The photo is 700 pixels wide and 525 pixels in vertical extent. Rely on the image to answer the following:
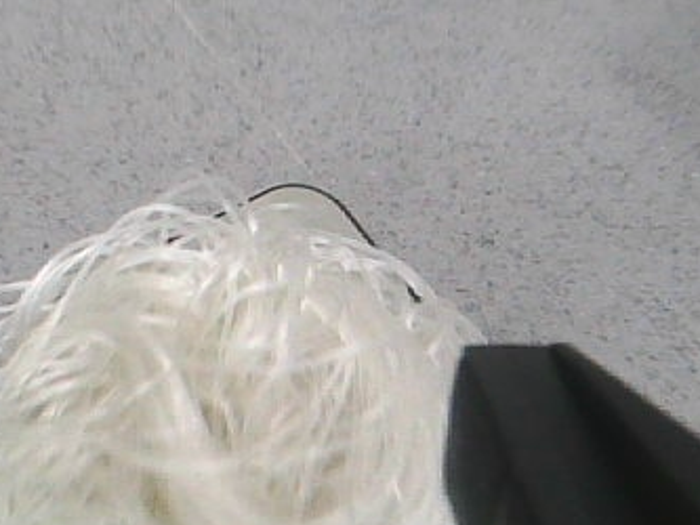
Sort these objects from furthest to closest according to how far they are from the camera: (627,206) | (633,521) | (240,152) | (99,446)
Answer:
1. (627,206)
2. (240,152)
3. (99,446)
4. (633,521)

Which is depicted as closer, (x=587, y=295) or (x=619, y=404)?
(x=619, y=404)

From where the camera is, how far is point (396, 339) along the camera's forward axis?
0.281 metres

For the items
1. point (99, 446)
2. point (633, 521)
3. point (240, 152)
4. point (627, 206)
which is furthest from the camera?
point (627, 206)

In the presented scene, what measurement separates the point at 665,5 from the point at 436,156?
0.532 ft

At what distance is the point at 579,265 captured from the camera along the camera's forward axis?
0.425 metres

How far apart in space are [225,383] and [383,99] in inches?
8.99

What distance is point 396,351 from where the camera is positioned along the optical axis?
10.88 inches

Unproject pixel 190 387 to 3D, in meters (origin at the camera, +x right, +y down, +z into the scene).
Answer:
(-0.038, 0.030, 0.246)

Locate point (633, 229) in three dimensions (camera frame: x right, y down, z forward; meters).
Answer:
(0.115, -0.014, 0.440)

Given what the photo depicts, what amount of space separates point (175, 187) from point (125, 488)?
0.176 meters

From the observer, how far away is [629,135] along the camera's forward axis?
46.7 cm

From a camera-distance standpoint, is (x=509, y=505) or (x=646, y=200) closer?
(x=509, y=505)

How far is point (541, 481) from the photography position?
9.2 cm

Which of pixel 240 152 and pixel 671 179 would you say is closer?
pixel 240 152

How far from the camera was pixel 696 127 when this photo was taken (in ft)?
1.567

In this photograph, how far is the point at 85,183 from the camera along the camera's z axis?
394 millimetres

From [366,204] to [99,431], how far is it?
19.4 centimetres

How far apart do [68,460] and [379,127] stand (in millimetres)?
234

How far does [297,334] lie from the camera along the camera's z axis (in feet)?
0.838

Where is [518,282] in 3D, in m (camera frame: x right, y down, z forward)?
(0.064, 0.007, 0.414)

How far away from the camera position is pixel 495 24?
48.7 centimetres

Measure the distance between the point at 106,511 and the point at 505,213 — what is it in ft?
0.766
